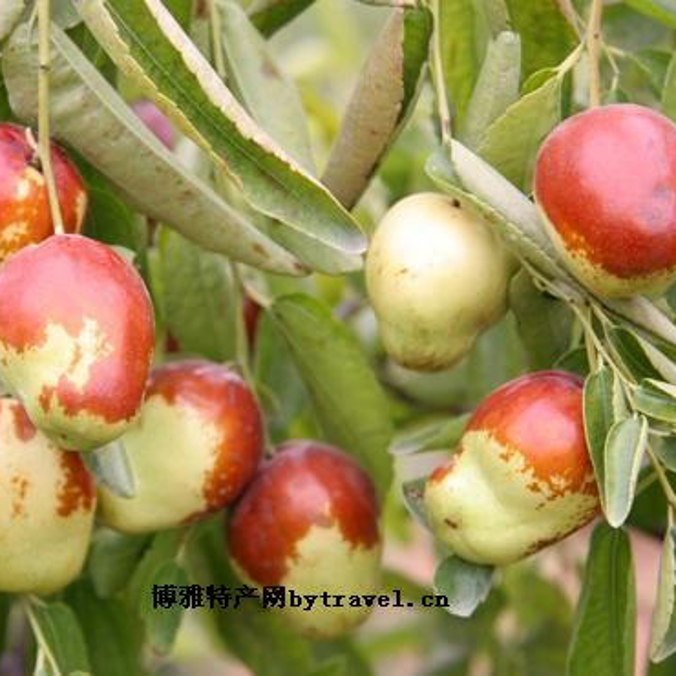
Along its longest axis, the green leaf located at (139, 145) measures 6.2 cm.
